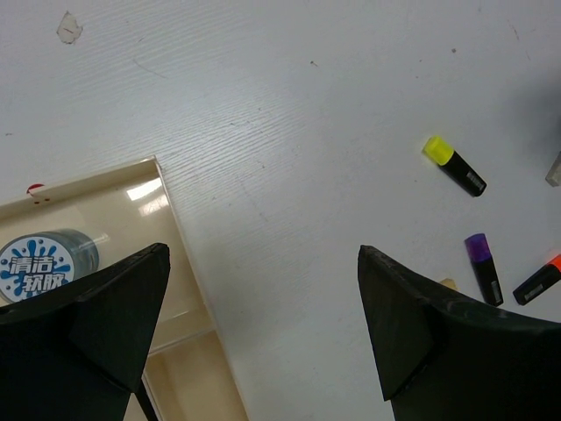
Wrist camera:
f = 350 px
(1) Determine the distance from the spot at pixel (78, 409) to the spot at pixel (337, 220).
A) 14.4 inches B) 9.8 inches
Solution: A)
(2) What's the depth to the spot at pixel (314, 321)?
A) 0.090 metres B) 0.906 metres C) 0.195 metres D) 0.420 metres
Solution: D)
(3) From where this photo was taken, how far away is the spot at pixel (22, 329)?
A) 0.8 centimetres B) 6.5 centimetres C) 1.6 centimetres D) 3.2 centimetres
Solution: B)
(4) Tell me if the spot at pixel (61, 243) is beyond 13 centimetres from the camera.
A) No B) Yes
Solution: B)
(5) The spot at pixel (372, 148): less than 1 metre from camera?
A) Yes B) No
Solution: A)
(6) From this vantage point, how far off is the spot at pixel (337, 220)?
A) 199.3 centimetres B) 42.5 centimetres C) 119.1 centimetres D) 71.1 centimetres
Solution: B)
